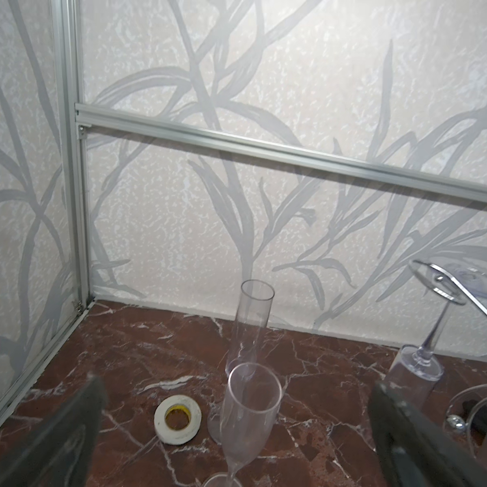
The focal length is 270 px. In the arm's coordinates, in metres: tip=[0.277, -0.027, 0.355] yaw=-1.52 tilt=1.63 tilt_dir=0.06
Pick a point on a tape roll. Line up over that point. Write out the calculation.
Tape roll: at (177, 419)
Going straight down, the gripper lands: below the image
Offset right in the image ≈ -0.023 m
Offset up in the image ≈ 0.232 m
Image right, in the arm's axes = (cos(yaw), sin(yaw)) = (cos(-1.52), sin(-1.52)) = (0.051, -0.999)
Image up, in the arm's axes = (-sin(yaw), cos(yaw)) = (0.999, 0.051)
Move = offset right × image right + offset up × image up = -0.023 × (0.051, -0.999) + 0.232 × (0.999, 0.051) = (0.231, 0.035) m
New position = tip + move = (0.277, -0.027) + (0.231, 0.035) = (0.508, 0.008) m
Distance to move = √(0.231² + 0.035²) = 0.234 m
Already lined up (within 0.02 m)? 0.234 ≥ 0.02, so no
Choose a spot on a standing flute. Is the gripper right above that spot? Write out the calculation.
Standing flute: at (245, 421)
Going straight down, the gripper lands: below the image
Offset right in the image ≈ 0.042 m
Offset up in the image ≈ 0.105 m
Image right, in the arm's axes = (cos(yaw), sin(yaw)) = (cos(-1.52), sin(-1.52)) = (0.051, -0.999)
Image up, in the arm's axes = (-sin(yaw), cos(yaw)) = (0.999, 0.051)
Move = offset right × image right + offset up × image up = 0.042 × (0.051, -0.999) + 0.105 × (0.999, 0.051) = (0.107, -0.037) m
New position = tip + move = (0.277, -0.027) + (0.107, -0.037) = (0.384, -0.064) m
Distance to move = √(0.107² + (-0.037)²) = 0.113 m
Lined up (within 0.02 m)? 0.113 ≥ 0.02, so no
